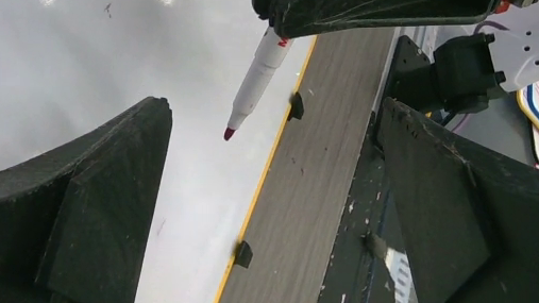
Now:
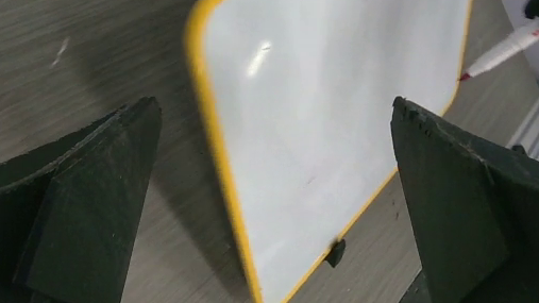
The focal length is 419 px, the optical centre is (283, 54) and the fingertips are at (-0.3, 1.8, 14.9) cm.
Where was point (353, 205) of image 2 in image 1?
[241, 202]
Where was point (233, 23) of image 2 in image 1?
out of view
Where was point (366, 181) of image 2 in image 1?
[247, 173]
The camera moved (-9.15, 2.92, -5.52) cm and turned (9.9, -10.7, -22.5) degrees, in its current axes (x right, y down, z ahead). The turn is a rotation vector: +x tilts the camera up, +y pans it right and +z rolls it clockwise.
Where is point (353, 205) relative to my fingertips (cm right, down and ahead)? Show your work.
Match in image 1: (241, 202)
Lens distortion: small
Corrected for the turn = (241, 202) rotated by (-9.9, 10.7, 22.5) degrees = (246, 270)
Parallax in x = 246 - 353 = -107 px
Pixels from centre = 246 - 283 = -37 px
Depth = (focal length × move right - pixels from centre × move ahead) / parallax = (419 × (-9.15) - (-37) × (-5.52)) / (-107) = (-3833.85 - 204.24) / (-107) = -4038.09 / (-107) = 37.7 cm
Right of the camera = (x - centre x) × depth / focal length = (353 - 283) × 37.7 / 419 = 6.3 cm
Down from the camera = (y - centre y) × depth / focal length = (205 - 54) × 37.7 / 419 = 13.6 cm
Offset = (right, down, depth) - fingertips = (6.3, 13.6, 37.7) - (-0.3, 1.8, 14.9) = (6.6, 11.8, 22.8) cm
Between the fingers? no
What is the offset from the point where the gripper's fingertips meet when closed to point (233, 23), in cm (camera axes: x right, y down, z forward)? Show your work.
Match in image 1: out of view, so can't triangulate
Depth by eye ≈ 19.5 cm
Right of the camera = (x - centre x) × depth / focal length = (233 - 283) × 19.5 / 419 = -2.3 cm
Down from the camera = (y - centre y) × depth / focal length = (23 - 54) × 19.5 / 419 = -1.4 cm
Offset = (right, down, depth) - fingertips = (-2.3, -1.4, 19.5) - (-0.3, 1.8, 14.9) = (-2.0, -3.2, 4.6) cm
Between the fingers? no
